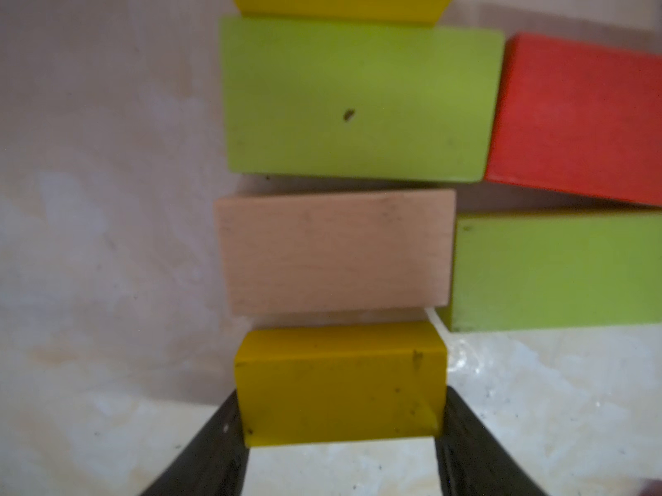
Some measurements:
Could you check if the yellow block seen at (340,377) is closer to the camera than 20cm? yes
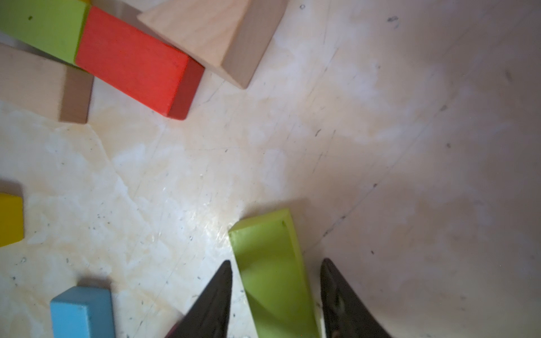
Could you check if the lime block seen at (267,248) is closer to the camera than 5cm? no
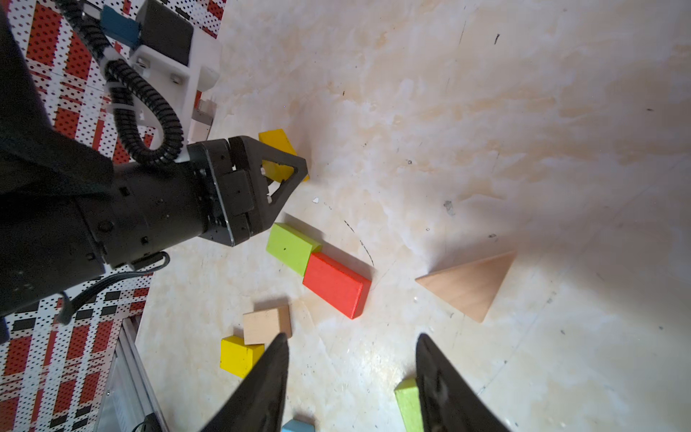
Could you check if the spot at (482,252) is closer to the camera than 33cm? yes
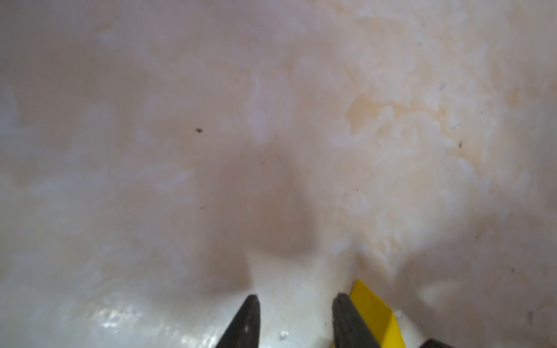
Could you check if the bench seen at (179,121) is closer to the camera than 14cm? yes
